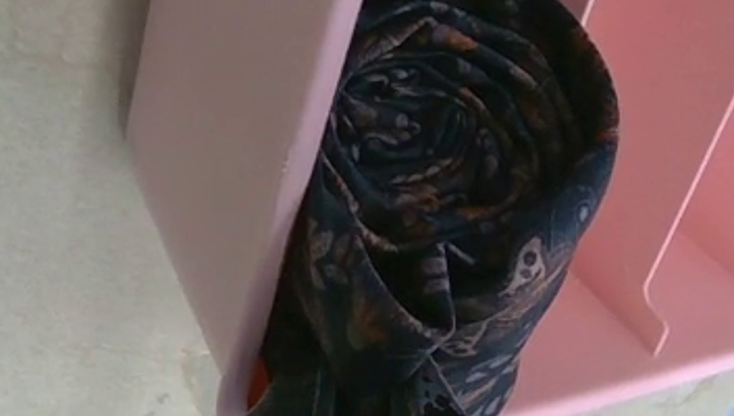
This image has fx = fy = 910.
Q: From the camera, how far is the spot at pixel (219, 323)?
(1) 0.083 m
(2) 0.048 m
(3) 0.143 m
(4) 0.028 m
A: 3
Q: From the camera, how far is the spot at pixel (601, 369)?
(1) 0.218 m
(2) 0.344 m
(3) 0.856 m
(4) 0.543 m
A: 1
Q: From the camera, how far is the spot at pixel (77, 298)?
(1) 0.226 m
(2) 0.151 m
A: 1
